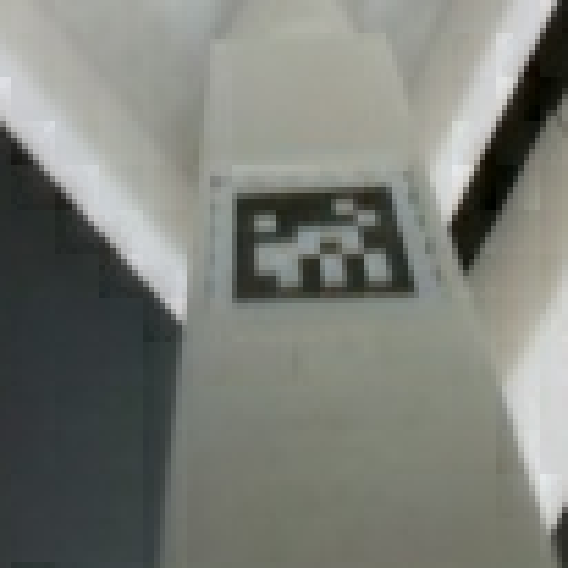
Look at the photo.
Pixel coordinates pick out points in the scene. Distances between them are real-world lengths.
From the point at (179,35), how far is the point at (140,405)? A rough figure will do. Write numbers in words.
Five centimetres.

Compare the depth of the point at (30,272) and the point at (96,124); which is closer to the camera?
The point at (96,124).

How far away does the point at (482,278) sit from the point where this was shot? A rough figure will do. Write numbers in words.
Nineteen centimetres.

